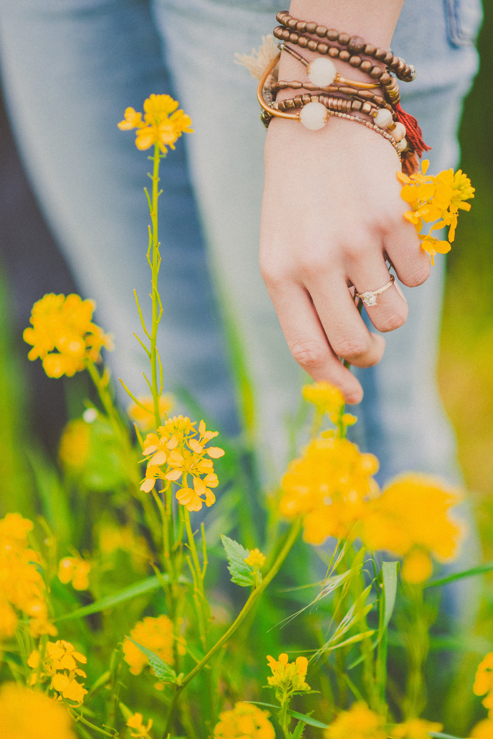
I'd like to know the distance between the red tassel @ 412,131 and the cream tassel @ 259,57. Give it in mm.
about 80 millimeters
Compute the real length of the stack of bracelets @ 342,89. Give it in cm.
about 8.1 centimeters
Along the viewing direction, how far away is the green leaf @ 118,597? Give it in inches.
about 11.3 inches
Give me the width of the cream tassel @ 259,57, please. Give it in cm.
about 1.4 centimeters
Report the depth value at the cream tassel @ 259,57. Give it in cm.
about 29.6 centimeters
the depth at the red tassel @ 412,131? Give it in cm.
about 28.5 centimeters
